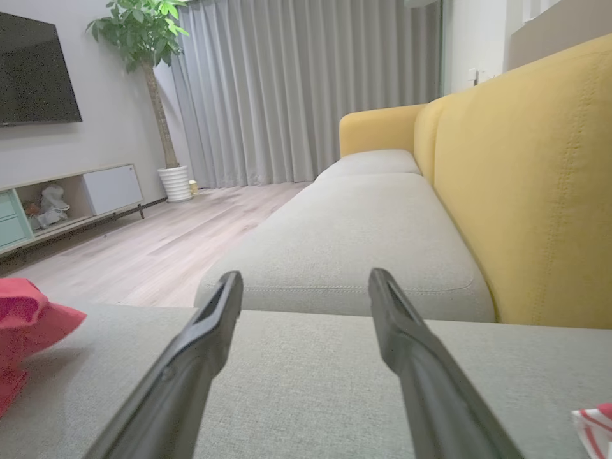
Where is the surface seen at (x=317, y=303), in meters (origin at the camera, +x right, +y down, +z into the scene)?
(0.021, 0.129, 0.542)

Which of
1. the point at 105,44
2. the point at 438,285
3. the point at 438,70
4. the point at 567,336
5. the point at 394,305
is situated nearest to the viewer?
the point at 394,305

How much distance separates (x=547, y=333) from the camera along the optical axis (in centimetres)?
33.1

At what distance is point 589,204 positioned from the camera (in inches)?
14.57

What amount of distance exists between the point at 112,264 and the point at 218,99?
269.5 centimetres

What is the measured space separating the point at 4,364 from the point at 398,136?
8.901 ft

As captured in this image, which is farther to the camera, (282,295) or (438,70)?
(438,70)

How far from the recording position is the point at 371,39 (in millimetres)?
3338

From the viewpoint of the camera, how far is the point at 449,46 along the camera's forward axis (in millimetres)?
2872

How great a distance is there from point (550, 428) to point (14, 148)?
2986mm

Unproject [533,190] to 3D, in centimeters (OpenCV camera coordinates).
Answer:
(30.5, -5.2, 42.5)

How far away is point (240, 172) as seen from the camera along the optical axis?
406.6cm

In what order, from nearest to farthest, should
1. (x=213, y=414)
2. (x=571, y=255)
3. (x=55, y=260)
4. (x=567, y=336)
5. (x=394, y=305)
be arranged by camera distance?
1. (x=394, y=305)
2. (x=213, y=414)
3. (x=567, y=336)
4. (x=571, y=255)
5. (x=55, y=260)

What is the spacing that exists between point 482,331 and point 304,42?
3.780 meters

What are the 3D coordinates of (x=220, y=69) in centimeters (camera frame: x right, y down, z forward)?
(-97.9, -183.8, 372.8)

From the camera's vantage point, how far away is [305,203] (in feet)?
3.437

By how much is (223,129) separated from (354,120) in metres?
1.864

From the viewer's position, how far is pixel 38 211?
219.1 centimetres

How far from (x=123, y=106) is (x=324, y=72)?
6.800 feet

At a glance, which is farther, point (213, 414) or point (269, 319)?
point (269, 319)

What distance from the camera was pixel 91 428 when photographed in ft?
0.801

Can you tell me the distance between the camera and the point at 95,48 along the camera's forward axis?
2800mm
